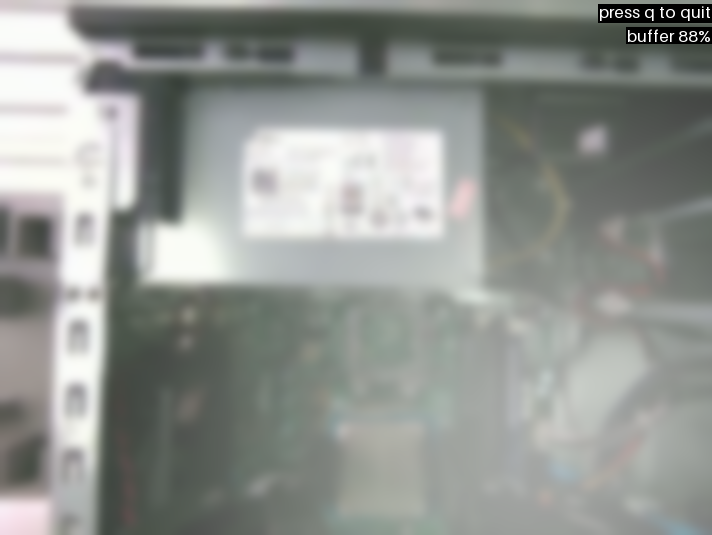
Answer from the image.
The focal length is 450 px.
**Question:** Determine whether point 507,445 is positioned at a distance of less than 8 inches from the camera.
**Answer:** no

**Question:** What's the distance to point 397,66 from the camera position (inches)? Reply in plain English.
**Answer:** About 6.7 inches.

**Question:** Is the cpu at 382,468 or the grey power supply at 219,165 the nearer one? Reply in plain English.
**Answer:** The cpu is the nearer one.

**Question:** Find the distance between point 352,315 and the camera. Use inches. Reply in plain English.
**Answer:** It's about 12.3 inches away.

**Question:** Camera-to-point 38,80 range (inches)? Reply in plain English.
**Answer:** That's 13.3 inches.

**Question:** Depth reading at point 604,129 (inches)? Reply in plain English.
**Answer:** Approximately 7.2 inches.

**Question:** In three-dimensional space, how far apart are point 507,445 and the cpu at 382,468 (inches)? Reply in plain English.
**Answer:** About 7.2 inches.

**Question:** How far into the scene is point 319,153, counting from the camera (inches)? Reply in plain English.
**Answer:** 7.0 inches, roughly.

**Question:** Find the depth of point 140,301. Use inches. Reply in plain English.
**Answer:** Approximately 7.6 inches.

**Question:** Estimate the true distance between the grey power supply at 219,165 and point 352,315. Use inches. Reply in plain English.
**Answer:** Somewhere around 6.4 inches.

